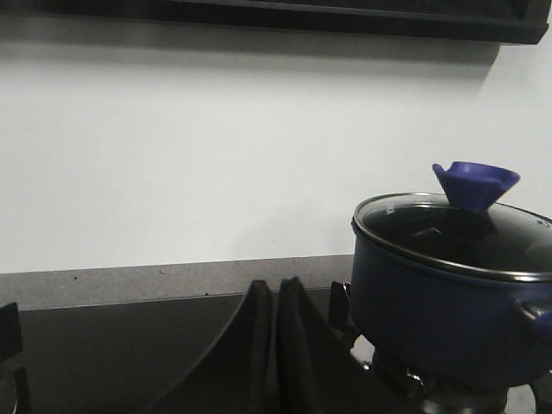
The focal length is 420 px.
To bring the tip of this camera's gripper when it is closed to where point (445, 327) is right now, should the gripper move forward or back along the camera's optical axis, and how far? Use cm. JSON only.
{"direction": "forward", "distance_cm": 16.1}

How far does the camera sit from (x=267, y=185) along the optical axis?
566 mm

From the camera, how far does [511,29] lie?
1.668 feet

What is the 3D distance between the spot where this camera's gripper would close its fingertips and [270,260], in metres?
0.487

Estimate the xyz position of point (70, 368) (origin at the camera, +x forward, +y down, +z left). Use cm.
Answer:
(37.5, 15.6, 18.0)

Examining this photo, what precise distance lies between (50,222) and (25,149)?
9.1 cm

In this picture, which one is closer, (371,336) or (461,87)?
(371,336)

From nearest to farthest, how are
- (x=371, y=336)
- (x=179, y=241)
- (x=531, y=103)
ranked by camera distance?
(x=371, y=336), (x=179, y=241), (x=531, y=103)

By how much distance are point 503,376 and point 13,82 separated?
52.5 cm

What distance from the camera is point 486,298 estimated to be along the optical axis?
0.262 metres

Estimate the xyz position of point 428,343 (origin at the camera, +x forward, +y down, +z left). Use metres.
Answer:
(0.286, 0.102, -0.101)

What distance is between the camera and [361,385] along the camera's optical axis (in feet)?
0.224

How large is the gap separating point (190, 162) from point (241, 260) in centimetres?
15.6

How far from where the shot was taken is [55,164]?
498mm

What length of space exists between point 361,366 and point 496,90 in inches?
24.57

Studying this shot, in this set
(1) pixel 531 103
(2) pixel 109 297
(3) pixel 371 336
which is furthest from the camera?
(1) pixel 531 103

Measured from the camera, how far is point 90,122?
0.493m

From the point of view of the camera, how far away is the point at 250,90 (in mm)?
524

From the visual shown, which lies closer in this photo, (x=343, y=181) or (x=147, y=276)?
(x=147, y=276)

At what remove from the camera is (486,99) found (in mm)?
600

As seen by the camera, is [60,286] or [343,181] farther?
[343,181]

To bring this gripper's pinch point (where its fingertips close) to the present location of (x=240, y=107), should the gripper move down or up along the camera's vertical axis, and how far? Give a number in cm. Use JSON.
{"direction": "up", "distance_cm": 13.5}

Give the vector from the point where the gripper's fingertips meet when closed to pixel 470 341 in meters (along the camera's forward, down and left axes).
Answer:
(0.158, 0.063, -0.124)

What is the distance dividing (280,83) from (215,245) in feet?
0.758

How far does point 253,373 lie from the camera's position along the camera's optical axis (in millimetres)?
70

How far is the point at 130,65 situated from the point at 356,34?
0.257 metres

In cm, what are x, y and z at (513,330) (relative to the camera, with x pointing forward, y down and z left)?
(26.6, 8.7, -14.7)
